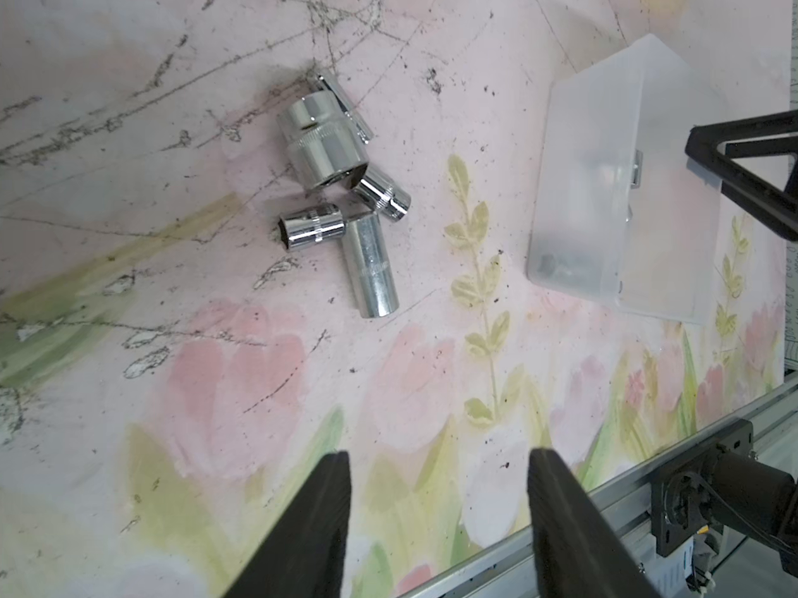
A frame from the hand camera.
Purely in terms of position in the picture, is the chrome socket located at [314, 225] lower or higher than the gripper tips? In the picture, the chrome socket located at [314, 225] appears higher than the gripper tips.
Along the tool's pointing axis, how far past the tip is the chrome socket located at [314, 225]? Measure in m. Roughly 0.105m.
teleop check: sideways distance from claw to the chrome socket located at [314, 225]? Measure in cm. Just about 5.4cm left.
